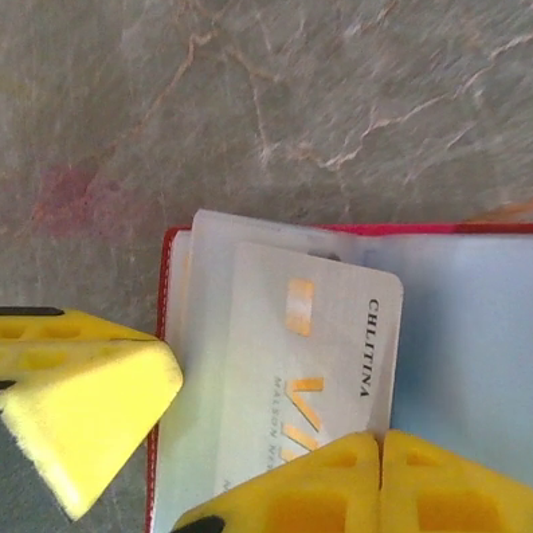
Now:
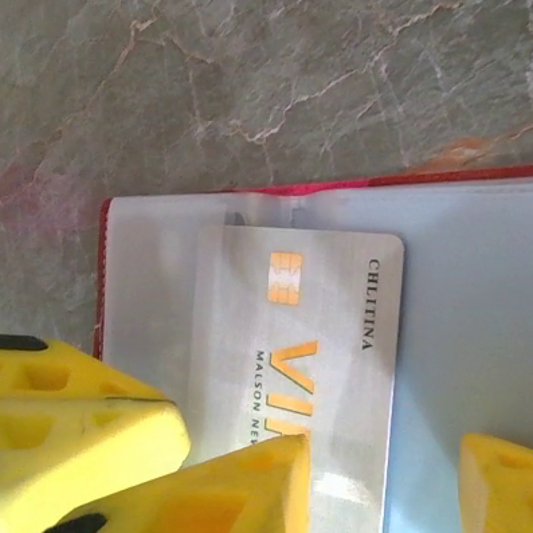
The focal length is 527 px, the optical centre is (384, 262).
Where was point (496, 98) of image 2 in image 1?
out of view
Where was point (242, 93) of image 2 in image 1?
[313, 115]
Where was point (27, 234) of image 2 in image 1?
[79, 250]
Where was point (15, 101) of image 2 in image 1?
[67, 113]
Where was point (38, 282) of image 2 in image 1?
[91, 300]
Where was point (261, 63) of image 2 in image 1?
[334, 84]
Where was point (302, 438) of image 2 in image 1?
moved
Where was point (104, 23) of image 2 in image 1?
[160, 36]
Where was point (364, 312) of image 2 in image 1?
moved
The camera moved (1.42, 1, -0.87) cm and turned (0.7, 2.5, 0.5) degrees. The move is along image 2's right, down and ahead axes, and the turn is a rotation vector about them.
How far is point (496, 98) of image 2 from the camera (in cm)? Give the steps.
In image 1: out of view, so can't triangulate
Depth by eye ≈ 10.1 cm
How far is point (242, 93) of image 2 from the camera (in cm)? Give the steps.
In image 1: (313, 115)
Lens distortion: small
Corrected for the turn = (313, 115) rotated by (-0.7, -2.5, -0.5) degrees = (288, 122)
Disparity in x = 288 - 242 = 46 px
Pixels from centre = 288 - 384 = -96 px
Depth = (focal length × move right - pixels from centre × move ahead) / disparity = (527 × 1.42 - (-96) × (-0.87)) / 46 = (748.34 - 83.52) / 46 = 664.82 / 46 = 14.5 cm
